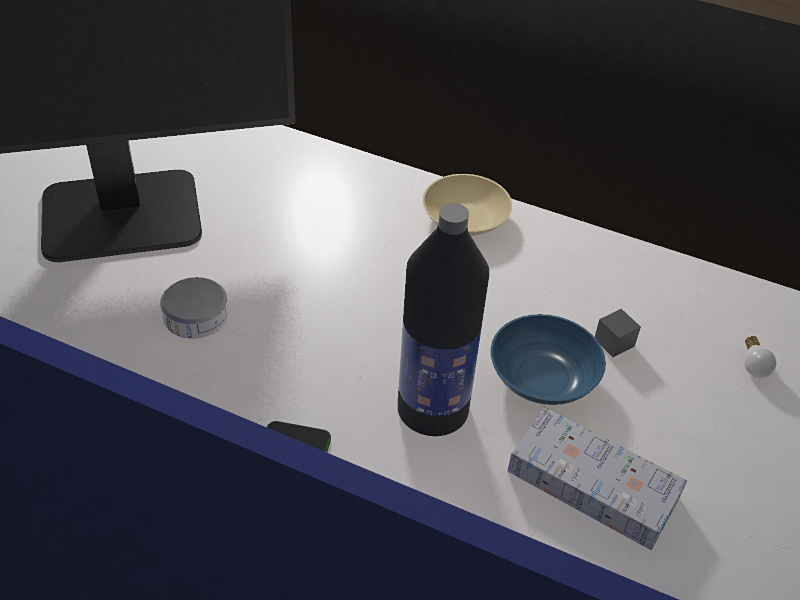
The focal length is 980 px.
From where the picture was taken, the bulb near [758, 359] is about 1.2 metres away.
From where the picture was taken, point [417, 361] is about 1.1 metres away.
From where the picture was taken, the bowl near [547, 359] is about 1.3 metres away.
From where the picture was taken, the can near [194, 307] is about 1.2 metres away.
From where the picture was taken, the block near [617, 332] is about 1.2 metres away.
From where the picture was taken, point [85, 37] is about 1.2 metres away.
